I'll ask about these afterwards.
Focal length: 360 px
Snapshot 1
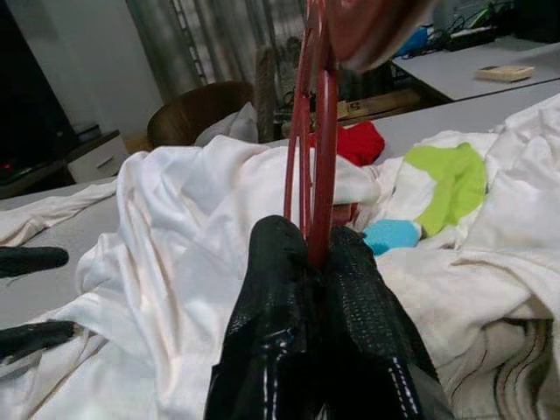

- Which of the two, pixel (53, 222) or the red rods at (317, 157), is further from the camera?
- pixel (53, 222)
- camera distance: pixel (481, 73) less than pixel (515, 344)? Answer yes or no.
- no
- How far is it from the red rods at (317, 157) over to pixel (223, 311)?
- about 6.4 inches
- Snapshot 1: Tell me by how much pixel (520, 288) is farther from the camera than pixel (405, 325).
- about 4.2 inches
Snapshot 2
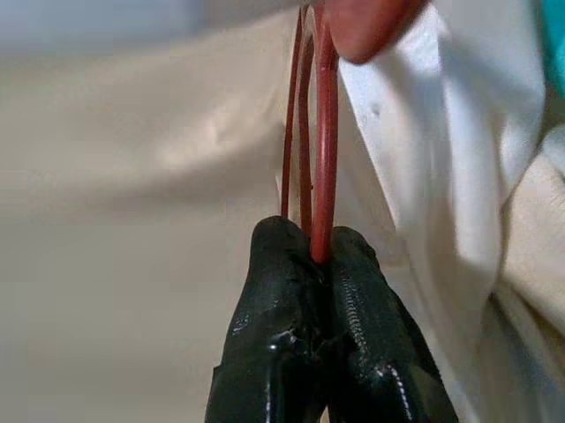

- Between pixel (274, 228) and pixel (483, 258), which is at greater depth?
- pixel (483, 258)
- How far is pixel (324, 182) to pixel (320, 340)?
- about 1.1 inches
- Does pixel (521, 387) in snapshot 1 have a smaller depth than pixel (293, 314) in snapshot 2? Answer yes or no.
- no
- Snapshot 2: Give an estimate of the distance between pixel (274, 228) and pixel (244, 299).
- about 0.6 inches
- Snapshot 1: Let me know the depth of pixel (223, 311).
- about 8.0 inches
